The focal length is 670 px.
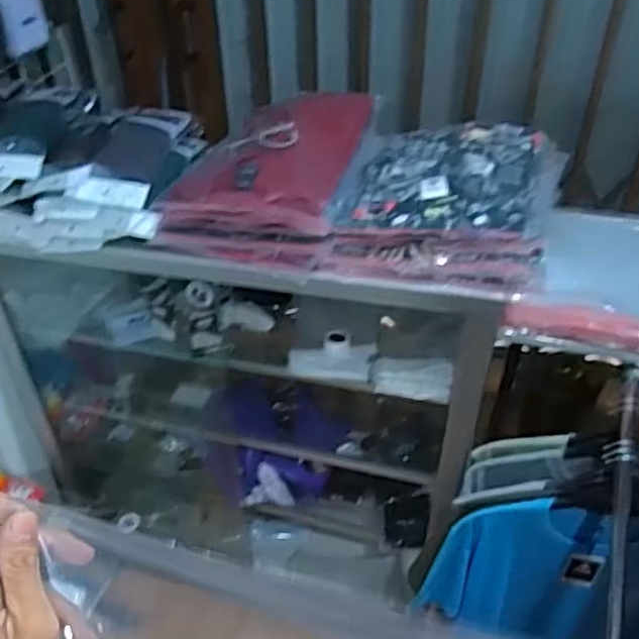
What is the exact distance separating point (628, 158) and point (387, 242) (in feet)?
4.308

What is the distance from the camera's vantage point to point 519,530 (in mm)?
1130

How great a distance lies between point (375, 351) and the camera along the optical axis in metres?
1.261

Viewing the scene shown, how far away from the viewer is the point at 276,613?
1601mm

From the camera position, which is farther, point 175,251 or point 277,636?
point 277,636

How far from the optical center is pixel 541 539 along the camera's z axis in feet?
3.728

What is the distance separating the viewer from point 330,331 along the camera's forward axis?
127.0 centimetres

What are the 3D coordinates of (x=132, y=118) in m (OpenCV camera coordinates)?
(-0.331, -0.332, 1.193)

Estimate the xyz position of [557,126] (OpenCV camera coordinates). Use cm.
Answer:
(63.2, -50.1, 210.6)

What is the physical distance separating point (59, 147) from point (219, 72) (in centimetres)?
131.4

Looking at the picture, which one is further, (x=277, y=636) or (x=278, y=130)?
(x=277, y=636)

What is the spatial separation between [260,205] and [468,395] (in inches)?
17.50

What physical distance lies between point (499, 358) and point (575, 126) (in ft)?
3.089

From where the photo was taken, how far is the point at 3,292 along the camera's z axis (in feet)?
4.318

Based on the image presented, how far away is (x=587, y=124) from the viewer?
6.822ft

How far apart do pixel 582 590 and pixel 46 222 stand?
111.4 centimetres

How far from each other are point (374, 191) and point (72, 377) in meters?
1.049

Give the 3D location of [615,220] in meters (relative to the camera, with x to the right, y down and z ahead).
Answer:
(0.588, -0.179, 1.540)

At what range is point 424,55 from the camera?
2.112m

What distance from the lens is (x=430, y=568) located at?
3.950ft
